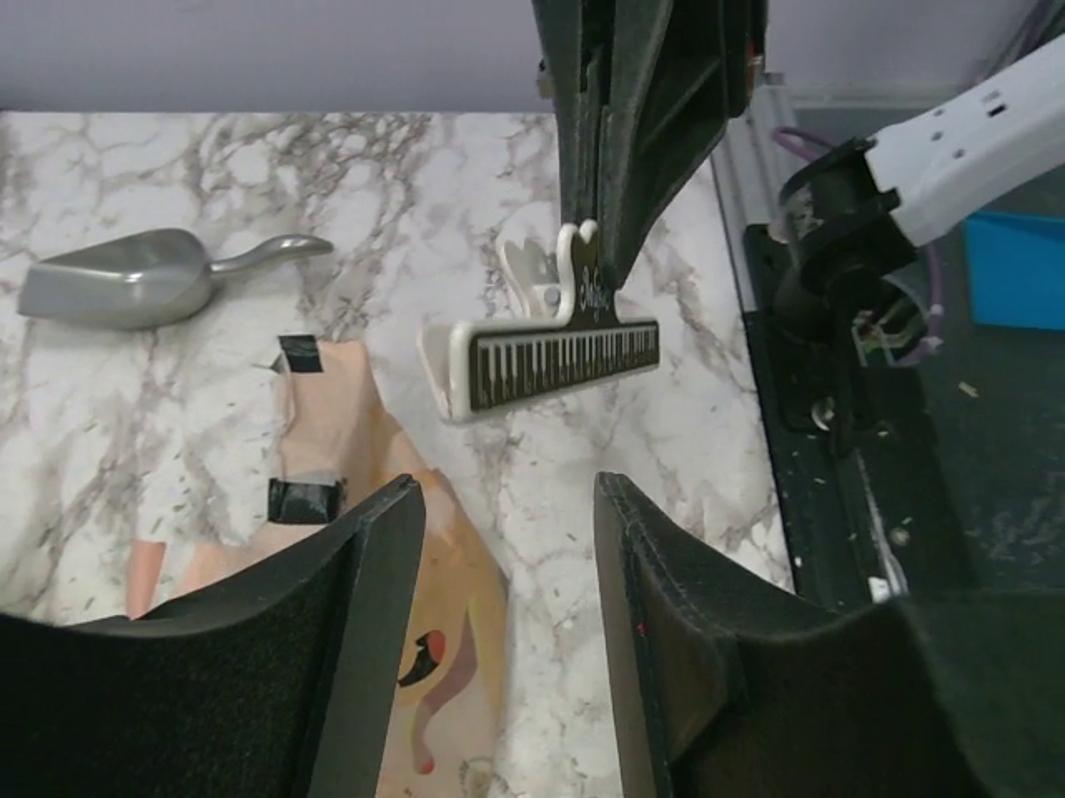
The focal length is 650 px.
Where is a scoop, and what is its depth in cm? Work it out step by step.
Location: (133, 283)
Edges: (19, 312), (316, 238)
Apparent span = sqrt((316 - 19)^2 + (312 - 238)^2) = 306 px
Real span ≈ 22.4 cm
Depth = focal length * real span / apparent span = 650 * 22.4 / 306 = 47.6 cm
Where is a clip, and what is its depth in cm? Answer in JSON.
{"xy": [549, 358], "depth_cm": 16.0}
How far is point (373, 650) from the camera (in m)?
0.10
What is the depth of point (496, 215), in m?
0.58
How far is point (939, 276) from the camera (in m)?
0.55
